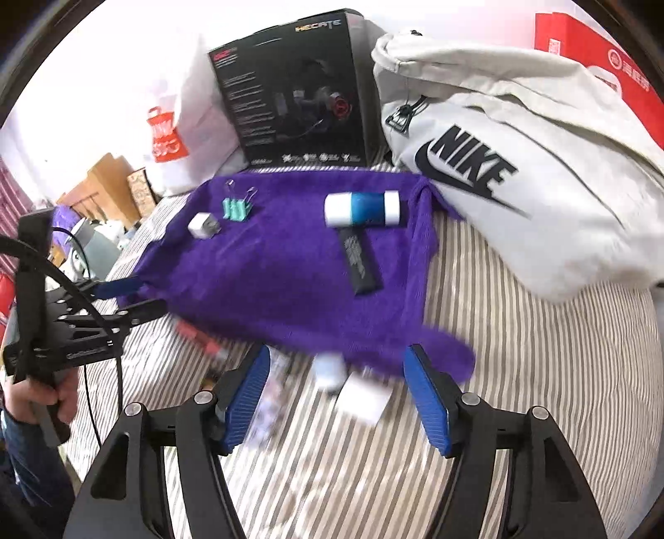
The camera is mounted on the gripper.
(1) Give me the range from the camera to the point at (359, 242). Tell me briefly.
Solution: Somewhere near 250 mm.
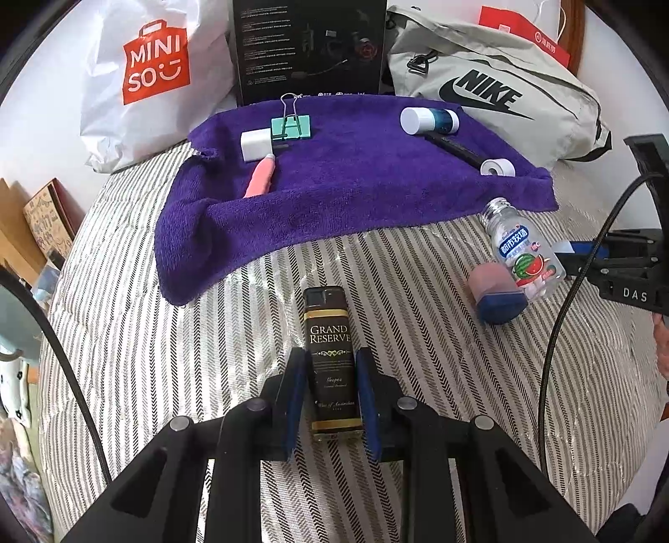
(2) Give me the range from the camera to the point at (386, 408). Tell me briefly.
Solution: Somewhere near 76 mm.
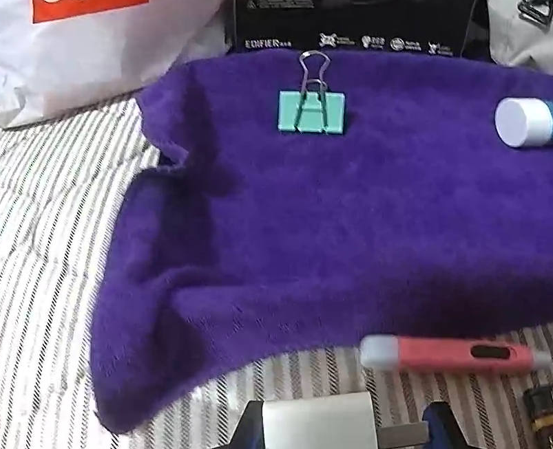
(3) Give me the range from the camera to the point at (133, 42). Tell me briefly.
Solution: Somewhere near 289 mm.
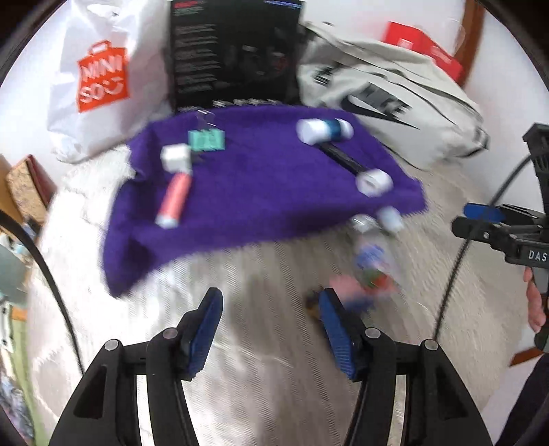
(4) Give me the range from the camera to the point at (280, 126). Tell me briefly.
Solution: Somewhere near 300 mm.
